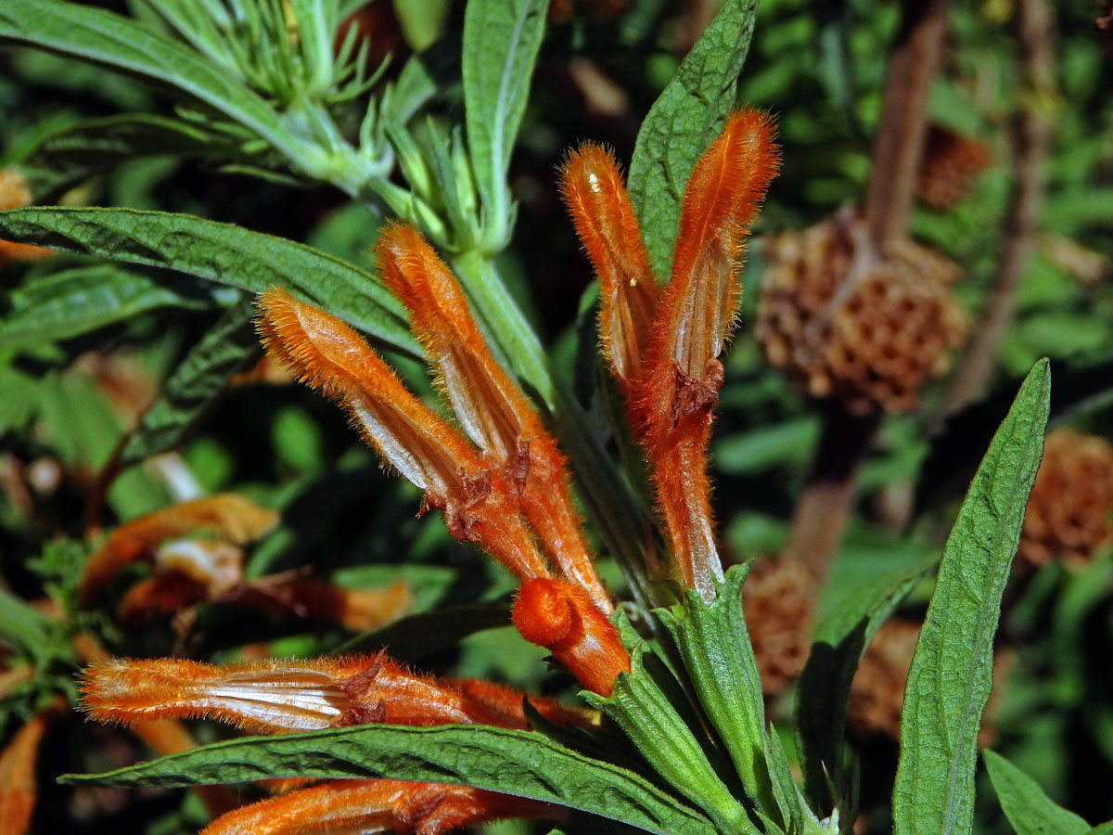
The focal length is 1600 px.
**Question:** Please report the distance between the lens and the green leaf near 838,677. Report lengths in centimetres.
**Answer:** Somewhere near 13.7 cm.

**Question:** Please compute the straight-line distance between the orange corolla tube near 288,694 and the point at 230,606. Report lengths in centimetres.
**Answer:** roughly 6.3 cm

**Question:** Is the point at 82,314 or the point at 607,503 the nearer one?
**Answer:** Pretty sure it's the point at 607,503.

